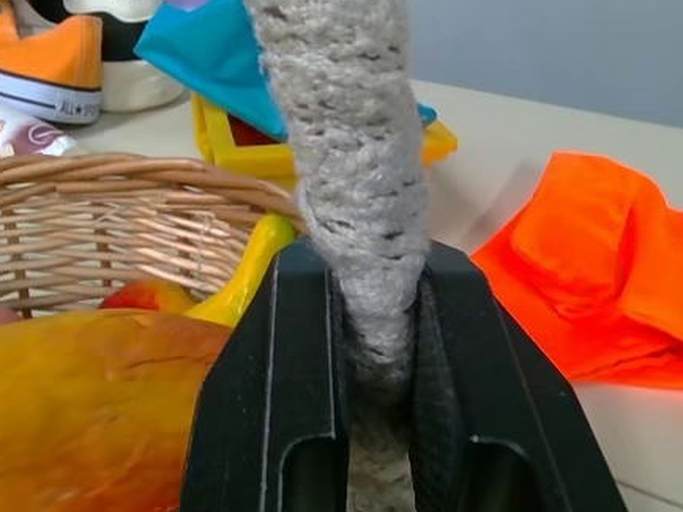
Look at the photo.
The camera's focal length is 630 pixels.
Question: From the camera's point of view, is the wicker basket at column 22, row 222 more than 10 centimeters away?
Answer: Yes

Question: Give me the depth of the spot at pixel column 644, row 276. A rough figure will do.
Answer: Approx. 29 centimeters

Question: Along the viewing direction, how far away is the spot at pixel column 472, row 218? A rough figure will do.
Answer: Approx. 38 centimeters

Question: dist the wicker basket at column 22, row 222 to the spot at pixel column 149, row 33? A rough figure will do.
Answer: Approx. 12 centimeters

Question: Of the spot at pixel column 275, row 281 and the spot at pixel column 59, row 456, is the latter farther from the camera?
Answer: Yes

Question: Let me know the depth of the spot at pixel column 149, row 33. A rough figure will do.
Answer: Approx. 30 centimeters

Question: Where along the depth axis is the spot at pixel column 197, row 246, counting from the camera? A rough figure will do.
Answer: Approx. 24 centimeters

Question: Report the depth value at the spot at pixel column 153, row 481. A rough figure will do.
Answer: Approx. 12 centimeters

